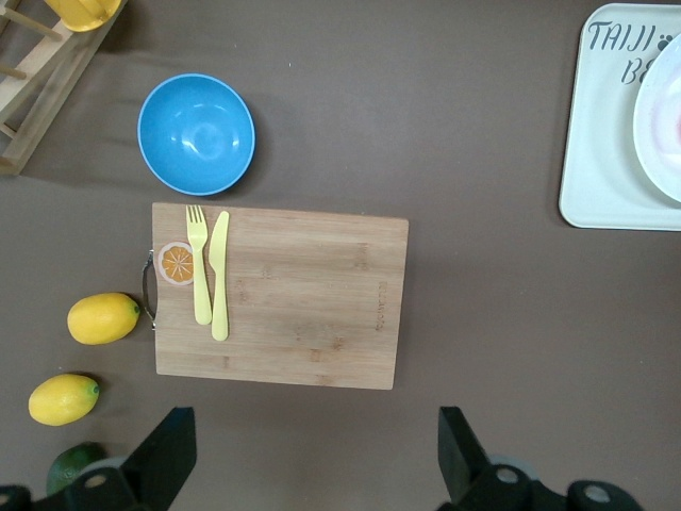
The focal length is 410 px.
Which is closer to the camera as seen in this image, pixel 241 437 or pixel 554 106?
pixel 554 106

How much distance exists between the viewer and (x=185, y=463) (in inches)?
5.59

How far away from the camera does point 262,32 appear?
1.629ft

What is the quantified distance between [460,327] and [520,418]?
0.554ft

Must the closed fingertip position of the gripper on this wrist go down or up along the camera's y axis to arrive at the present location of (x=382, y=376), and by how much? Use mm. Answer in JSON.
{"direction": "down", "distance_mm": 98}

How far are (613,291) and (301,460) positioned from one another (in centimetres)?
50.0

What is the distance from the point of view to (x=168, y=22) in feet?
1.622

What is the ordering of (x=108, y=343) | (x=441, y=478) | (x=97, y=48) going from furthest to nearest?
(x=441, y=478), (x=108, y=343), (x=97, y=48)

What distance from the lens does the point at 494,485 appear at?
0.100 m

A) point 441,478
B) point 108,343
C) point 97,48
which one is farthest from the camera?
point 441,478

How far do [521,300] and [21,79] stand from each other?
2.129ft

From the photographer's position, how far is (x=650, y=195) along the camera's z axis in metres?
0.531

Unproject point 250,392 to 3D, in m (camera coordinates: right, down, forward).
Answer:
(-0.132, 0.187, 0.584)

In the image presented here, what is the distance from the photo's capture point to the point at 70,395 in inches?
21.15

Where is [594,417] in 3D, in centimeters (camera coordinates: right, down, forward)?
(36.1, 22.7, 59.0)

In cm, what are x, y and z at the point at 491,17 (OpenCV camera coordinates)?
(17.8, -29.3, 49.3)

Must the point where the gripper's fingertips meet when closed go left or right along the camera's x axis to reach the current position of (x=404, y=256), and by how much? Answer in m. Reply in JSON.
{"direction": "right", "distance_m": 0.089}

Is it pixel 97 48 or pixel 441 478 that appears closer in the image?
pixel 97 48

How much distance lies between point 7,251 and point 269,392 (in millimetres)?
399

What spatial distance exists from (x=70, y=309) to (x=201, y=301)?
15.9cm

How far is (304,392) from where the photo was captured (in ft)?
1.914

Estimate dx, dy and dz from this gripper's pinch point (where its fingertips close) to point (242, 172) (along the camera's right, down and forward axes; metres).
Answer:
(-0.109, -0.165, 0.319)

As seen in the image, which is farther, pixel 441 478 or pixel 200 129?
pixel 441 478

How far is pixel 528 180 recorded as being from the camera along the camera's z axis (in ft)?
1.736

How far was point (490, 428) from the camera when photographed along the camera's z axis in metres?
0.594

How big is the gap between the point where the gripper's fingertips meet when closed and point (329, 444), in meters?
0.481

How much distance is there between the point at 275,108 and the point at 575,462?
0.655 meters
